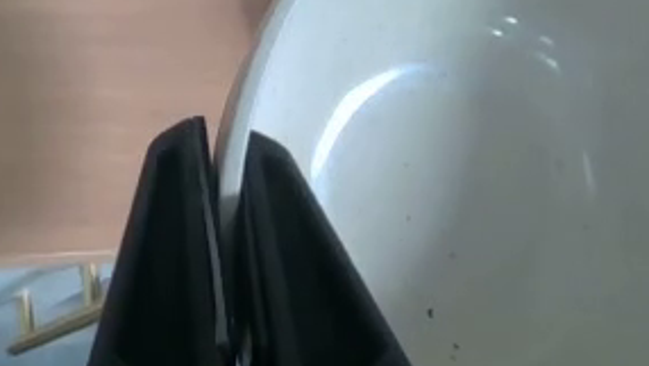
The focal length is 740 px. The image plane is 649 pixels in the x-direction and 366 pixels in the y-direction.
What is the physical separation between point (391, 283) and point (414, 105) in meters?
0.038

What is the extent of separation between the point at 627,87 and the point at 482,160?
0.033 m

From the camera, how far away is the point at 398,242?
0.167 metres

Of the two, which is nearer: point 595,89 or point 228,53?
point 595,89

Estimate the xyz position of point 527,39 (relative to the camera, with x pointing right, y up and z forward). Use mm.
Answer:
(42, 31, 170)

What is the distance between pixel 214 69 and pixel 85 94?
0.206 ft

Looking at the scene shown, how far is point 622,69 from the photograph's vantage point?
17.3cm

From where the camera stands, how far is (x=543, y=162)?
0.176m

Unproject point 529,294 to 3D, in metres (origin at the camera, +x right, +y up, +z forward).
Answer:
(0.044, -0.025, 0.176)

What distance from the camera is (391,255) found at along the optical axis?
166mm

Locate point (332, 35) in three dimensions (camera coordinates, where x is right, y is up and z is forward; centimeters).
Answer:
(0.1, 2.8, 14.3)

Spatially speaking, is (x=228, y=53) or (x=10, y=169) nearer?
(x=10, y=169)

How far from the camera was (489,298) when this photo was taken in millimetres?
174

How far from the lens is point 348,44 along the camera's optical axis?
0.148m

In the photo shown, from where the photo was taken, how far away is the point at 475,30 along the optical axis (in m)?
0.165

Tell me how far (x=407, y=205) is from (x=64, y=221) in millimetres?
113

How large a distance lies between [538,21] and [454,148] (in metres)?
0.031

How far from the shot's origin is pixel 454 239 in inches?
6.78

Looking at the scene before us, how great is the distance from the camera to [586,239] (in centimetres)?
17.7
